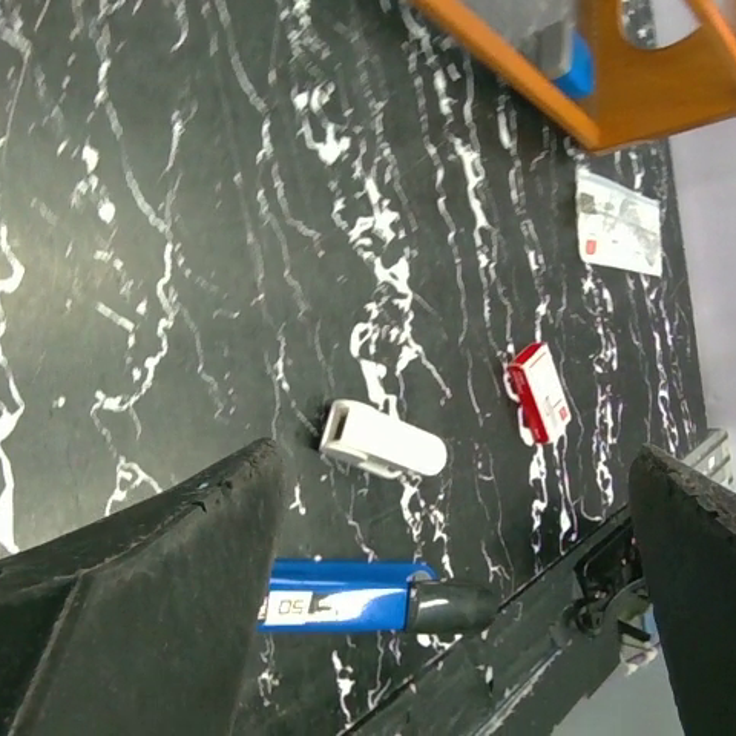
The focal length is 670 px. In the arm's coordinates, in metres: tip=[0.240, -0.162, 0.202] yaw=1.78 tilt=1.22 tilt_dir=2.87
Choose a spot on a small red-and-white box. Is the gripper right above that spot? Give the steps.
Small red-and-white box: at (532, 371)
Spot straight below the gripper: (88, 449)
Gap right in the picture ~ 0.303 m
Gap up in the picture ~ 0.057 m
Picture right, in the arm's axes = (cos(yaw), sin(yaw)) = (cos(1.78), sin(1.78)) = (-0.208, 0.978)
Picture up, in the arm's axes = (-sin(yaw), cos(yaw)) = (-0.978, -0.208)
Move = gap right * picture right + gap up * picture up = 0.303 * (-0.208, 0.978) + 0.057 * (-0.978, -0.208) = (-0.119, 0.284) m
New position = tip + move = (0.240, -0.162) + (-0.119, 0.284) = (0.121, 0.122) m
Distance to move = sqrt((-0.119)**2 + 0.284**2) = 0.308 m
Lined up (within 0.02 m)? 0.308 >= 0.02, so no
